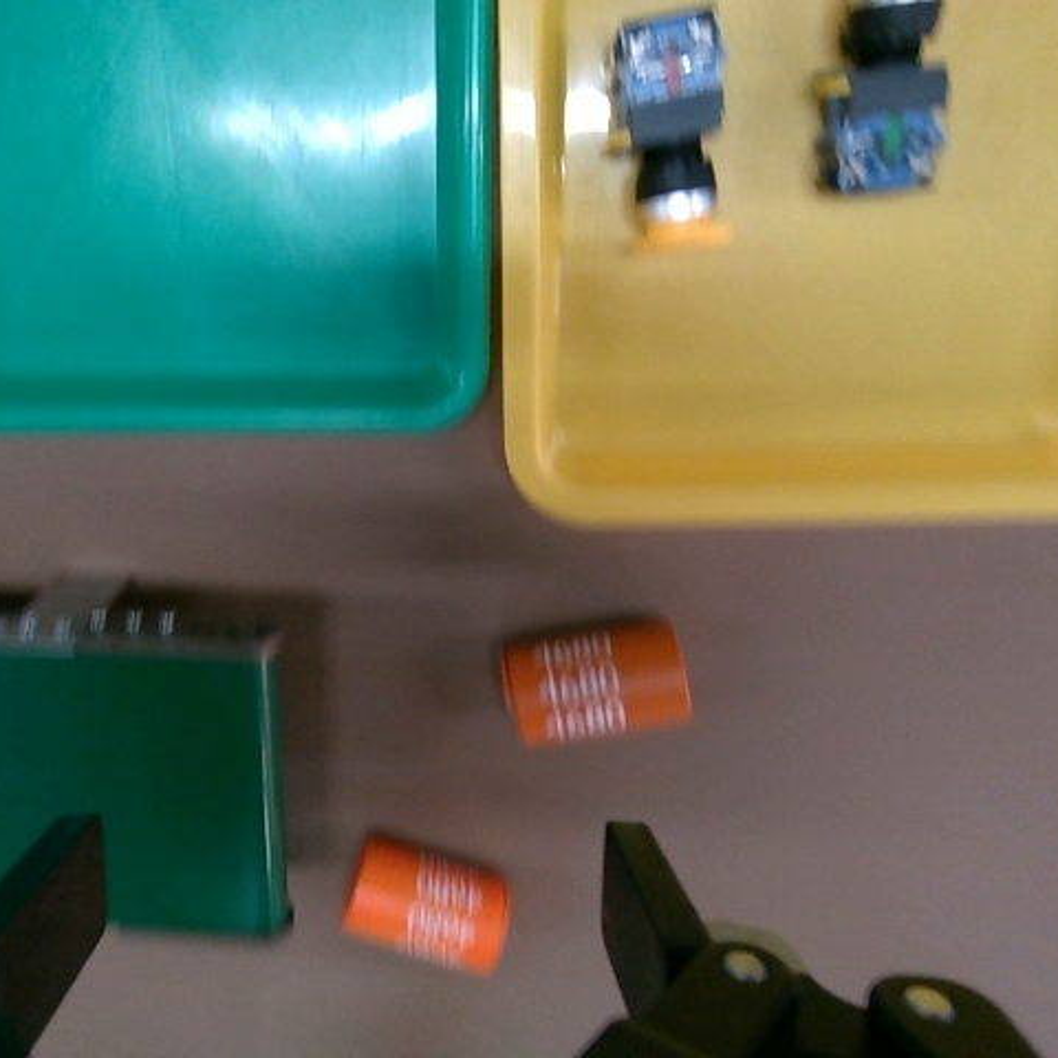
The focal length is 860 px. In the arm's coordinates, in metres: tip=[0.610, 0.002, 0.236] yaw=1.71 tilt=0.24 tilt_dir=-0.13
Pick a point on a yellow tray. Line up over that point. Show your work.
Yellow tray: at (904, 353)
Spot straight below the gripper: (420, 488)
Offset right in the image: about 0.201 m
Offset up in the image: about 0.060 m
Image right, in the arm's axes = (cos(yaw), sin(yaw)) = (cos(1.71), sin(1.71)) = (-0.139, 0.990)
Image up, in the arm's axes = (-sin(yaw), cos(yaw)) = (-0.990, -0.139)
Move = offset right * image right + offset up * image up = 0.201 * (-0.139, 0.990) + 0.060 * (-0.990, -0.139) = (-0.087, 0.191) m
New position = tip + move = (0.610, 0.002) + (-0.087, 0.191) = (0.523, 0.193) m
Length of the move = sqrt((-0.087)^2 + 0.191^2) = 0.210 m
Already lined up (within 0.02 m)? 0.210 >= 0.02, so no
